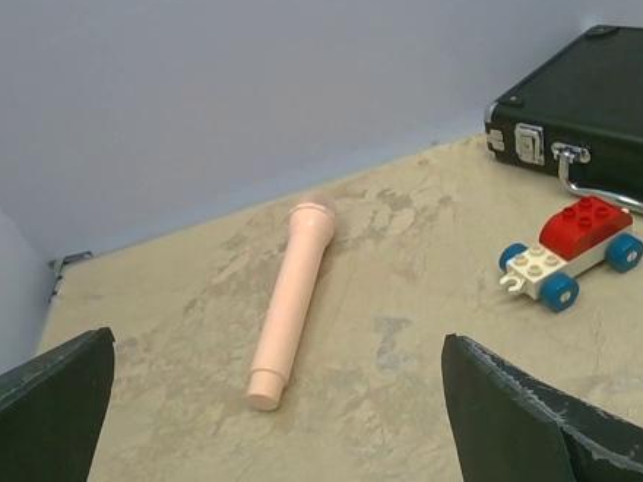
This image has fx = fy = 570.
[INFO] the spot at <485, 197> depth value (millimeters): 563
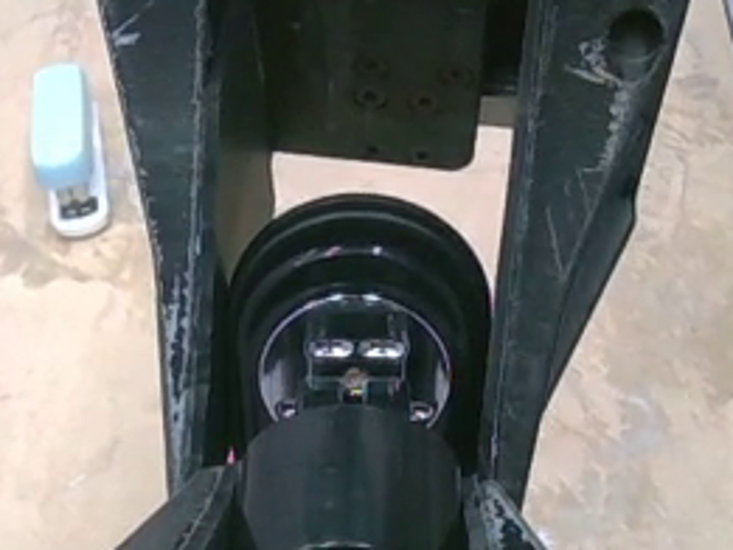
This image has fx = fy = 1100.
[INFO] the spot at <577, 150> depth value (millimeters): 150
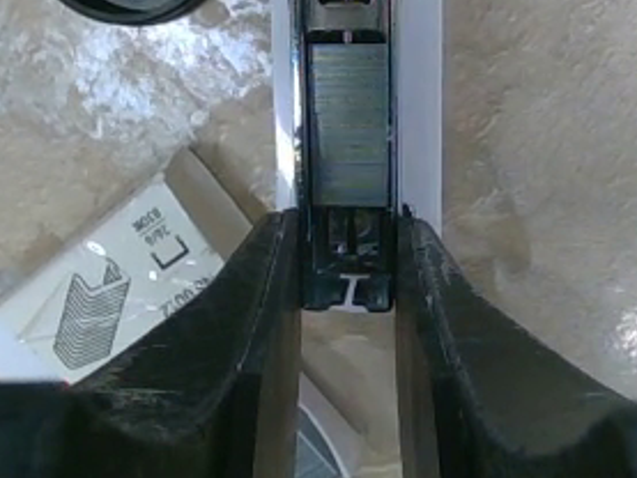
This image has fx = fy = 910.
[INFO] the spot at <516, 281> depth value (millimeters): 170
